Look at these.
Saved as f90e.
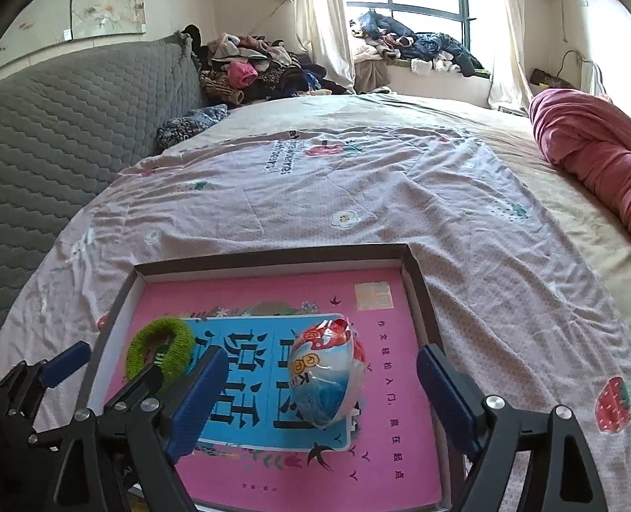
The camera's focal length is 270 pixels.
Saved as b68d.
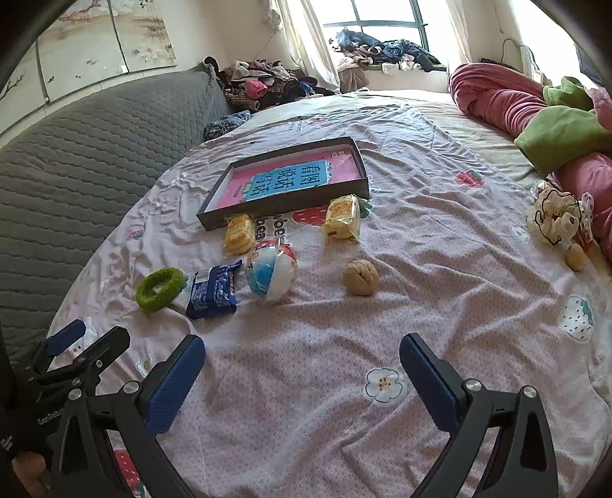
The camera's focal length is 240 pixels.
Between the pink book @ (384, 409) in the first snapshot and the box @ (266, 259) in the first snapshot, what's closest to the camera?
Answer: the pink book
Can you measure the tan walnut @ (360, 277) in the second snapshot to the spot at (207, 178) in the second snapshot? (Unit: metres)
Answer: around 0.559 m
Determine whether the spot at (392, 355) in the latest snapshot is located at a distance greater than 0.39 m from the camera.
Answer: no
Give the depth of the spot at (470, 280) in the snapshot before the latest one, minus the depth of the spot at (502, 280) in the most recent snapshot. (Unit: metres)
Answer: 0.059 m
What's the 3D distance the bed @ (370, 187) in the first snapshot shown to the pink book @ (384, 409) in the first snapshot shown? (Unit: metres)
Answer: around 0.289 m
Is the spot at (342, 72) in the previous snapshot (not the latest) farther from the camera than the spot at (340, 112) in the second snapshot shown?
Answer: yes
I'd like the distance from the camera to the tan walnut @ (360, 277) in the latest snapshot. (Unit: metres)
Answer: around 0.207 m
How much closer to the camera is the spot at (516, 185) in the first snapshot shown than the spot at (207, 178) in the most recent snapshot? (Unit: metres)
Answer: 0.224 m
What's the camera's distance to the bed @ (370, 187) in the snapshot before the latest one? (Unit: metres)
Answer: around 0.364 m
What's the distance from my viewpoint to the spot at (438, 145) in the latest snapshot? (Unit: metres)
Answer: around 0.431 m
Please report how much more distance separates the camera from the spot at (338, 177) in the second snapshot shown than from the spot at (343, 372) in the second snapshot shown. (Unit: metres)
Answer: around 0.234 m
